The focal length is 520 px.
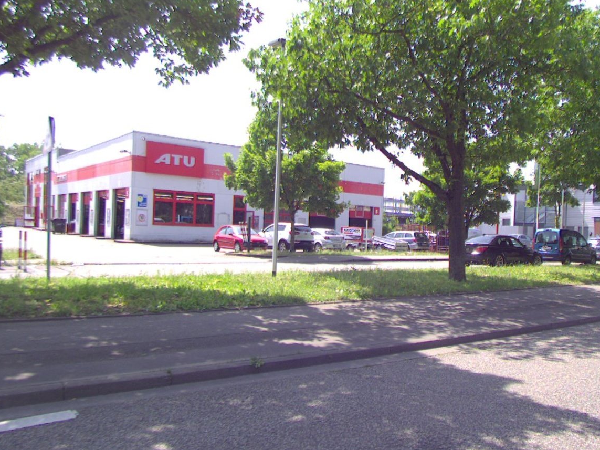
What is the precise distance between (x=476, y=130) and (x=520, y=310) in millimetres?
8111

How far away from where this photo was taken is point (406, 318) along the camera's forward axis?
348 inches

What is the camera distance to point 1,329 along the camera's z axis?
701 cm

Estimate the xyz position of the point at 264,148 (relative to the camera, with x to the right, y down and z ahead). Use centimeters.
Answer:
(-159, -340, 2442)

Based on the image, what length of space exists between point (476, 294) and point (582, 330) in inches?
132

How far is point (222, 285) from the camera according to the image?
10797mm

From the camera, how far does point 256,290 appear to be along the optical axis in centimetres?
1045

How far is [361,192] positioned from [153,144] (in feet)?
62.3

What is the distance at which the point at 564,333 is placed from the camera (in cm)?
851

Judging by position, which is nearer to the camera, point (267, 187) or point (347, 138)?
point (347, 138)

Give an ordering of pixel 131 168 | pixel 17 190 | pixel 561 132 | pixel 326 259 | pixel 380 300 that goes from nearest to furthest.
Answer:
1. pixel 380 300
2. pixel 561 132
3. pixel 326 259
4. pixel 131 168
5. pixel 17 190

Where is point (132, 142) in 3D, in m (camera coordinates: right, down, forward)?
(-10.82, -5.14, 34.75)

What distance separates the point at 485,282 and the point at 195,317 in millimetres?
8894

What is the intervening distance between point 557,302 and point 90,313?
960 cm

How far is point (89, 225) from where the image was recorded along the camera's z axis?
42702 millimetres

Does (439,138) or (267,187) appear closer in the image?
(439,138)

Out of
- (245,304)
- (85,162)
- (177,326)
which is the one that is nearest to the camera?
(177,326)

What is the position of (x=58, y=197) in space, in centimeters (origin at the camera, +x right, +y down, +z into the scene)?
(-2353, -259, 5291)

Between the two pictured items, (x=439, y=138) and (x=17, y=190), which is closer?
(x=439, y=138)

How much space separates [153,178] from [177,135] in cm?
391

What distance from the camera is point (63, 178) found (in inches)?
1976

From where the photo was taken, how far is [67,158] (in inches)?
1930

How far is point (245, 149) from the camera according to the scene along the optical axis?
23650mm
